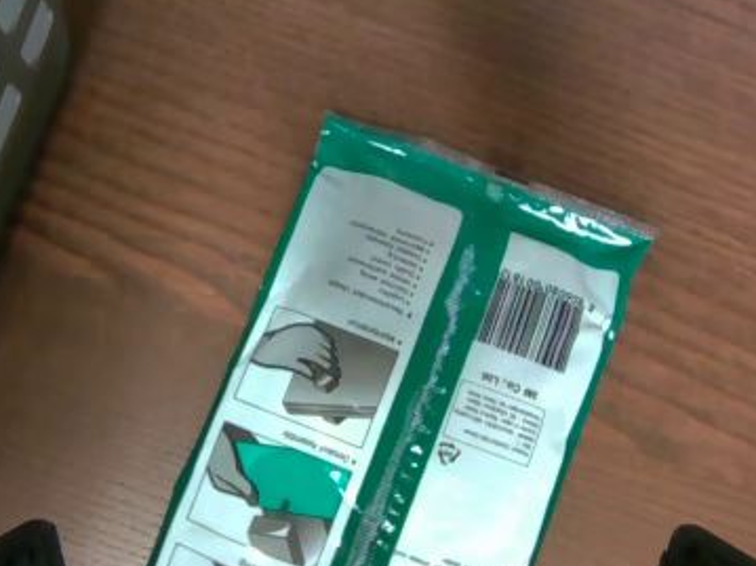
Of the pale green packet at x=367, y=491 or the barcode, which would a left-moving sweep hit last?
the pale green packet
If a divider is placed between the pale green packet at x=367, y=491 and the barcode, on which side of it in the image does the barcode end up, left or right?
right
